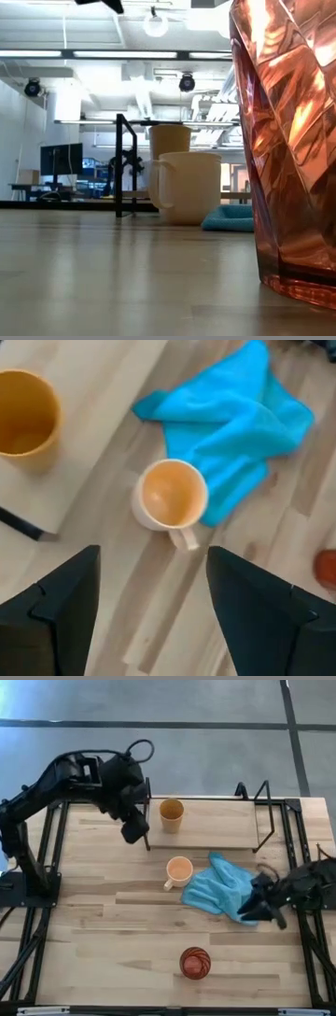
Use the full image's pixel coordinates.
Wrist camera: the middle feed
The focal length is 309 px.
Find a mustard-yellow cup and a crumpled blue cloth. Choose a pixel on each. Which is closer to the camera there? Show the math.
Mustard-yellow cup: pixel (13, 412), depth: about 34.9 cm
Crumpled blue cloth: pixel (234, 420), depth: about 47.0 cm
Comparison: 34.9 < 47.0
Answer: mustard-yellow cup
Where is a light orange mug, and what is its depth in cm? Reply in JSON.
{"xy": [172, 496], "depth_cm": 44.6}
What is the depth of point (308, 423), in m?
0.510
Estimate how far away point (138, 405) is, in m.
0.477
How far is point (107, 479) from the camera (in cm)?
46.0
